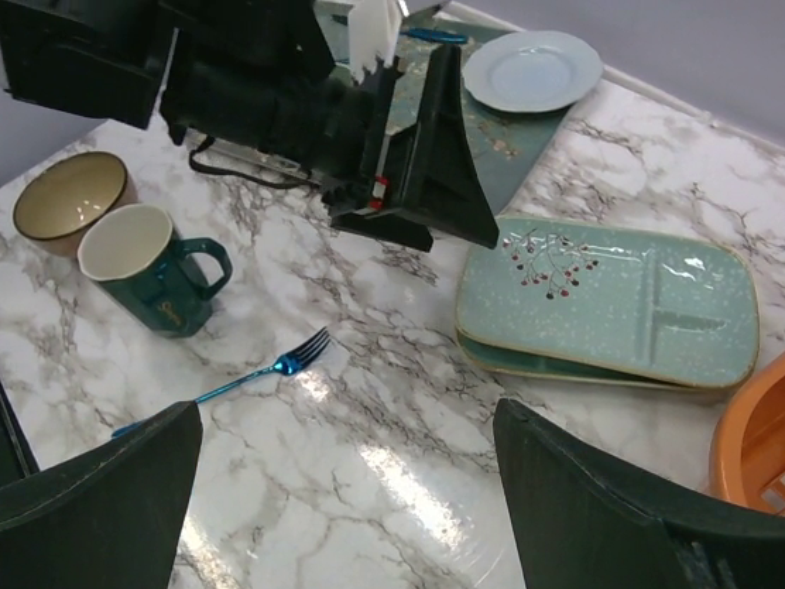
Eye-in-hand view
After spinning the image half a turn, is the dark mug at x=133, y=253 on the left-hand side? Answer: no
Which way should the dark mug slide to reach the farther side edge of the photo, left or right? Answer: right
